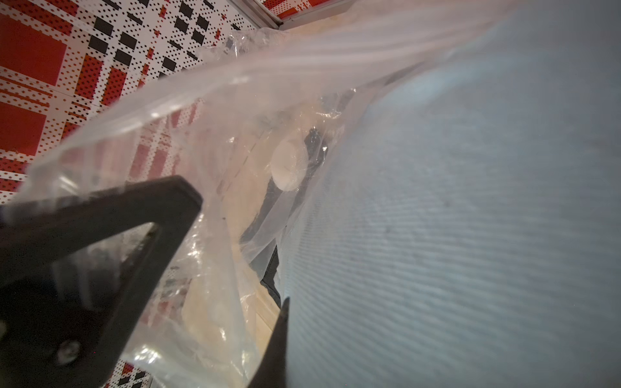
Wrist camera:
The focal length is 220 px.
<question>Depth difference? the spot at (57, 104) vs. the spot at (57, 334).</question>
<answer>The spot at (57, 104) is 296 mm farther back.</answer>
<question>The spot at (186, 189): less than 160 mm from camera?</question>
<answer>Yes.</answer>
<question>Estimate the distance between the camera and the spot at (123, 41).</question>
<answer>Somewhere near 410 mm.</answer>
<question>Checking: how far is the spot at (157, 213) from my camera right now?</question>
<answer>Maybe 85 mm.</answer>
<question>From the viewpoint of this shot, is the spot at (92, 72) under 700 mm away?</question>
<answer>Yes.</answer>
